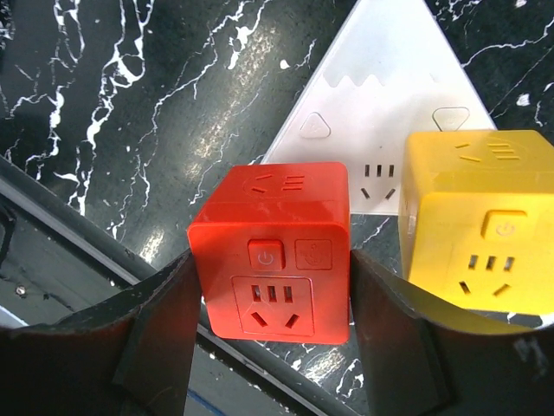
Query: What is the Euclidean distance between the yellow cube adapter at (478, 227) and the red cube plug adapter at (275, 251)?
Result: A string stretched from the yellow cube adapter at (478, 227) to the red cube plug adapter at (275, 251) would measure 7.5 cm.
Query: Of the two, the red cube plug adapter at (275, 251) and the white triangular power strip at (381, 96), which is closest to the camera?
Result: Between the red cube plug adapter at (275, 251) and the white triangular power strip at (381, 96), the one that comes first in depth is the red cube plug adapter.
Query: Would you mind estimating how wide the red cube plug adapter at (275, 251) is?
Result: To fit around the red cube plug adapter at (275, 251), the fingers should spread 5.8 cm.
